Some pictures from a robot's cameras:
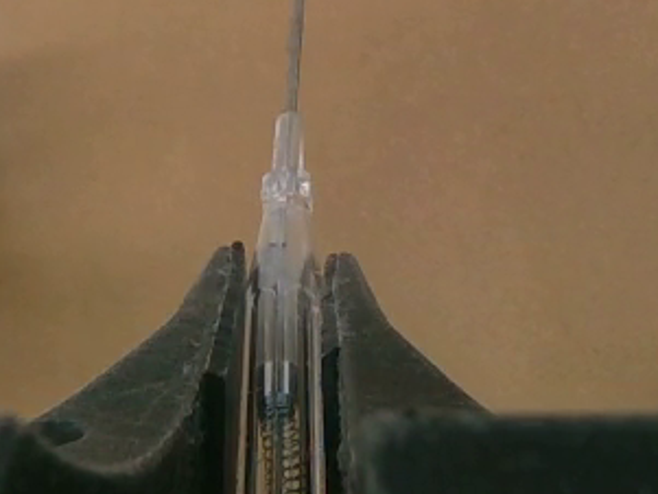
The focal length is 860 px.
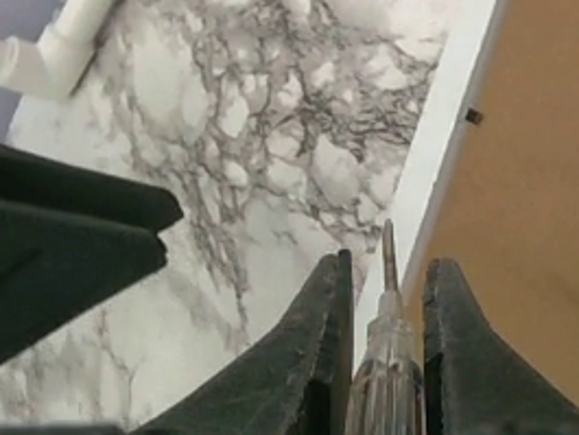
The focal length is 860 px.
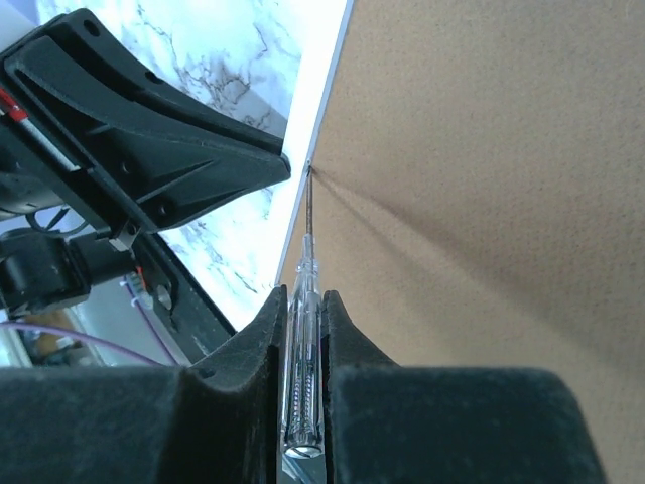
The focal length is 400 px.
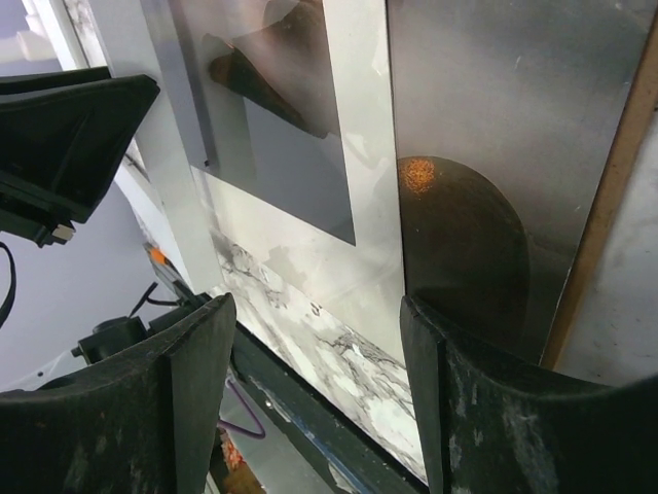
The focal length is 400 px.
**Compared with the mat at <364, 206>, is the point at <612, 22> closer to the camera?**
yes

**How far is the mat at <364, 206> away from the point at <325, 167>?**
approximately 2.4 centimeters

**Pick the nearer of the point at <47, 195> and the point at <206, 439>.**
the point at <206, 439>

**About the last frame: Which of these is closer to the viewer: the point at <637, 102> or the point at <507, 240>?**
the point at <637, 102>

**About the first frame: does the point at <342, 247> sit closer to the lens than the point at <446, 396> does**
no

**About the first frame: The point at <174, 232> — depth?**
approximately 32.0 centimeters

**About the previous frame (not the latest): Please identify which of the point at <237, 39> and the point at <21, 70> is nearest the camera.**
the point at <21, 70>

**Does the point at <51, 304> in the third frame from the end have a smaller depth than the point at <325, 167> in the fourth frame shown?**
no

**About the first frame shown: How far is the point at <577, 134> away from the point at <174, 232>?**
approximately 14.9 centimeters

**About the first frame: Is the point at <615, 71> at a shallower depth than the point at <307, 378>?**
no

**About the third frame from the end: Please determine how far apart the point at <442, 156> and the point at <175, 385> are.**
approximately 21.0 centimeters

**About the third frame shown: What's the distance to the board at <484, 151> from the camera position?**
approximately 14.2 centimeters

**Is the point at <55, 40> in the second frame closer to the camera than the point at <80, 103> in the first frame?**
no

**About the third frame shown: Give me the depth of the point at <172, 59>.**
approximately 30.2 centimeters

